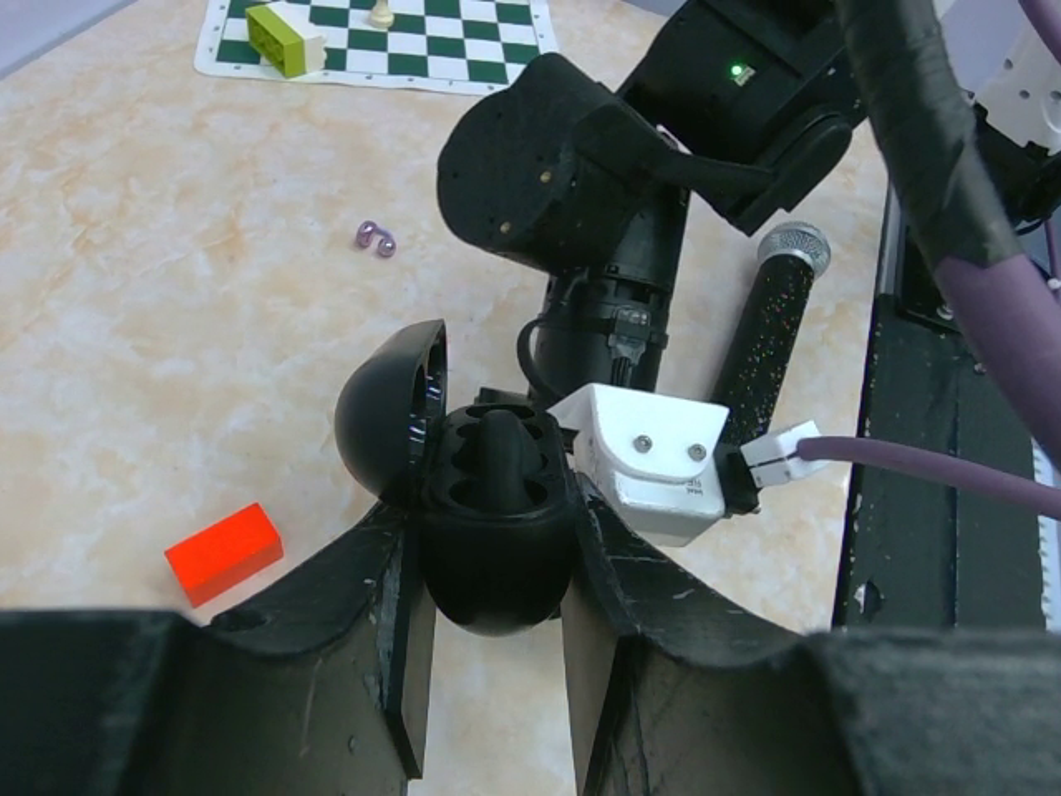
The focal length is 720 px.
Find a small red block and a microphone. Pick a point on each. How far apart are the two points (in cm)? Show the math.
Small red block: at (213, 559), depth ≈ 34.7 cm
Microphone: at (793, 252), depth ≈ 51.8 cm
Gap in the image plane ≈ 39.8 cm
Depth gap = 51.8 − 34.7 = 17.1 cm
Total distance = √(gap in the image plane² + depth gap²) = √(39.8² + 17.1²) = 43.3 cm
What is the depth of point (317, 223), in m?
0.52
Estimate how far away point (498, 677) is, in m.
0.36
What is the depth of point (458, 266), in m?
0.52
